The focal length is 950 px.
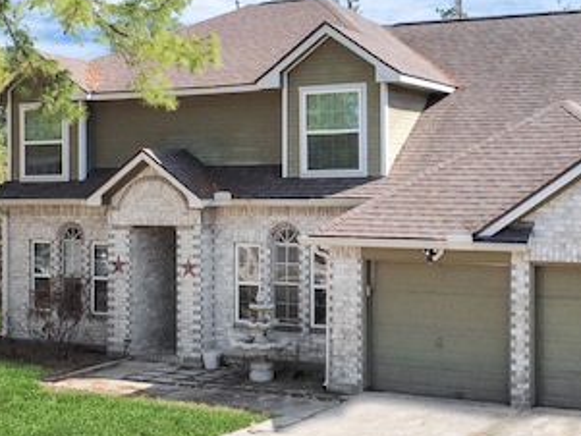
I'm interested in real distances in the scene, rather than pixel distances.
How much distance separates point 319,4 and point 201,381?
30.3 feet

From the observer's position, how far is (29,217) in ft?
66.8

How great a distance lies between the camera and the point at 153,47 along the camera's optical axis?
14.9m

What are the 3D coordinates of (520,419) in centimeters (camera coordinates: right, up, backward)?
(310, -273, -1260)

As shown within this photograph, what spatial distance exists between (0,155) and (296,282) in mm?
27599

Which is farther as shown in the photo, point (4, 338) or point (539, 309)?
point (4, 338)

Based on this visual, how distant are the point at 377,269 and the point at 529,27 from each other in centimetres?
760

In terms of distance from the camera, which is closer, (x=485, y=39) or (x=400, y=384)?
(x=400, y=384)

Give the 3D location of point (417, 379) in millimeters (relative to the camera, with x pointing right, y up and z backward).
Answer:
(1943, -2457, -14374)

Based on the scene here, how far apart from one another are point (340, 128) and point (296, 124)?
86cm

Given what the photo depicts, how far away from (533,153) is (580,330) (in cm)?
298

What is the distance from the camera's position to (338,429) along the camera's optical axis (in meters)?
12.6

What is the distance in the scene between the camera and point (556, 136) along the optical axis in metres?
14.5

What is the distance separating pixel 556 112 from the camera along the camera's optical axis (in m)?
15.3

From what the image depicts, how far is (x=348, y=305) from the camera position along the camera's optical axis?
1475 centimetres

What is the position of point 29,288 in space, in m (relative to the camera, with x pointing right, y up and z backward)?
(-5.38, -1.46, -20.47)

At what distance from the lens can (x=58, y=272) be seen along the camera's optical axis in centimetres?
1998

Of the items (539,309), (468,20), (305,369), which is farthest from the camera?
(468,20)

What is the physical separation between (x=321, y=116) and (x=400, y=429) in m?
6.61

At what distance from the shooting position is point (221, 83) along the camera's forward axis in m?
18.2

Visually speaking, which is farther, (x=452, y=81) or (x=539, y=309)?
(x=452, y=81)

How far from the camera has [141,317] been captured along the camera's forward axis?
18.6 m

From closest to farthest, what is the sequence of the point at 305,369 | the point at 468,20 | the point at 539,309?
the point at 539,309 < the point at 305,369 < the point at 468,20
